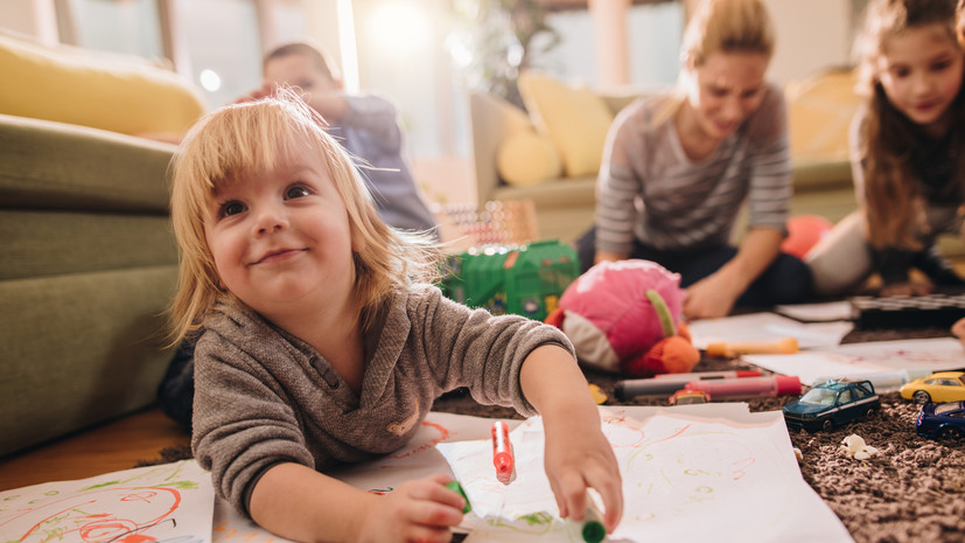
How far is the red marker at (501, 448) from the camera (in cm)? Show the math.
Opposite edges: (500, 421), (505, 484)
Actual size across the line of sight: about 5.6 cm
Size in pixels = sqrt((505 - 500)^2 + (484 - 421)^2) = 63 px
Focal length: about 590 px
Depth = focal length * actual size / size in pixels = 590 * 5.6 / 63 = 52.4 cm
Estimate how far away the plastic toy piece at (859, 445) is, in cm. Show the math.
Opposite edges: (844, 437), (870, 458)
Actual size across the line of sight: about 2.9 cm
Size in pixels = sqrt((870 - 844)^2 + (458 - 437)^2) = 33 px
Depth = focal length * actual size / size in pixels = 590 * 2.9 / 33 = 51.8 cm
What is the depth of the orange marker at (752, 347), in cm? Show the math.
Opposite edges: (704, 351), (798, 345)
Actual size across the line of sight: about 14.8 cm
Size in pixels = sqrt((798 - 704)^2 + (351 - 345)^2) = 94 px
Depth = focal length * actual size / size in pixels = 590 * 14.8 / 94 = 92.9 cm
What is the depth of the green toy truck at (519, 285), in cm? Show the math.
Opposite edges: (441, 290), (581, 272)
Actual size across the line of sight: about 23.1 cm
Size in pixels = sqrt((581 - 441)^2 + (290 - 272)^2) = 141 px
Depth = focal length * actual size / size in pixels = 590 * 23.1 / 141 = 96.7 cm
